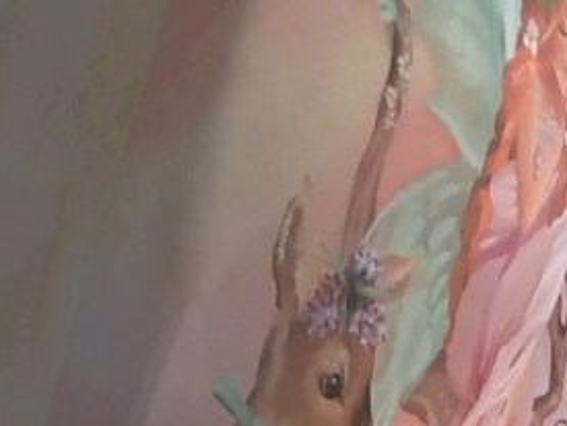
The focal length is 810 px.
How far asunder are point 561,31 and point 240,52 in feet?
0.255

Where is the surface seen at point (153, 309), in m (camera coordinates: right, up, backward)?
(-0.013, -0.010, -0.081)

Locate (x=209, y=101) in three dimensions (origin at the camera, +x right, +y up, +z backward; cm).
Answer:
(-0.8, 1.1, -8.5)

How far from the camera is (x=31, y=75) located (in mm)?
112

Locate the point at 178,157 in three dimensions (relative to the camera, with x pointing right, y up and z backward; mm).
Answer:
(-11, 6, -86)

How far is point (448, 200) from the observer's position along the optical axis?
0.384ft

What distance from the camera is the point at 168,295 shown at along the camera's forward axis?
0.263 ft

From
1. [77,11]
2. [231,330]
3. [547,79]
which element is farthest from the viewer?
[547,79]

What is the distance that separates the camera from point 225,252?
85mm

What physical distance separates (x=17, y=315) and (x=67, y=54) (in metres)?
0.035

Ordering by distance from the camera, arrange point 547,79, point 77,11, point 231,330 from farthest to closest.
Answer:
point 547,79, point 77,11, point 231,330

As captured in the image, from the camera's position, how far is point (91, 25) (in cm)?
10.5

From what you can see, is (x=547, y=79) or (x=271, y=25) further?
(x=547, y=79)

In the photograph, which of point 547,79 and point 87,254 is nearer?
point 87,254

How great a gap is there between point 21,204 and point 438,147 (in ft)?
0.186

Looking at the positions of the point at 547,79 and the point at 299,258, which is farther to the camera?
the point at 547,79

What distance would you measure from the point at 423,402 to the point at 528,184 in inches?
1.70

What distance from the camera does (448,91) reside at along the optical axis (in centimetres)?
11.6

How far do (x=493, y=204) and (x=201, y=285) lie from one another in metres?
0.061

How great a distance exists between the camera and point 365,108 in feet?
0.336

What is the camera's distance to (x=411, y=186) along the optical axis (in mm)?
110

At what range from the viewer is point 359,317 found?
0.335 ft
